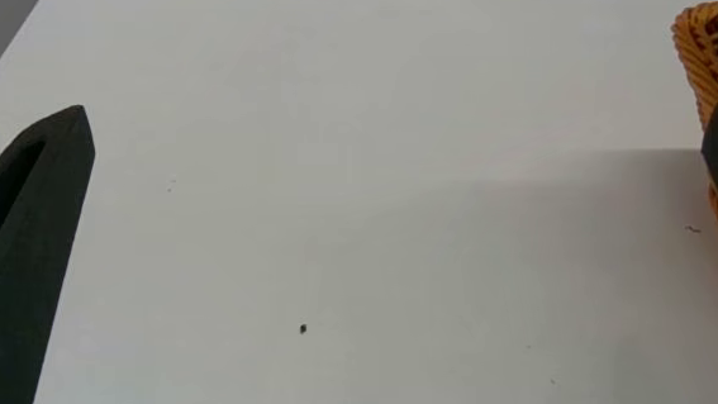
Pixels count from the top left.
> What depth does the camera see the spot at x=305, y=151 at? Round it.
46 cm
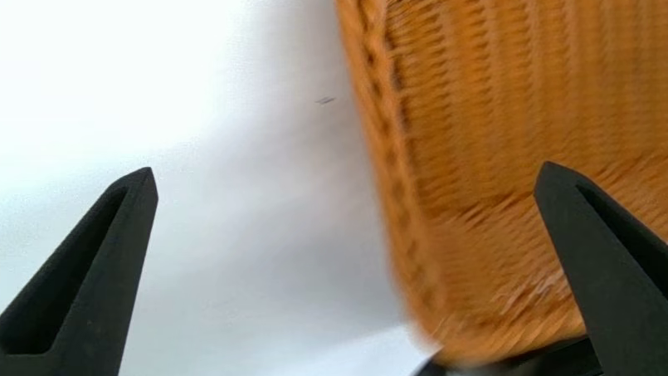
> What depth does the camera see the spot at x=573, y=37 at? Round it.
29 cm
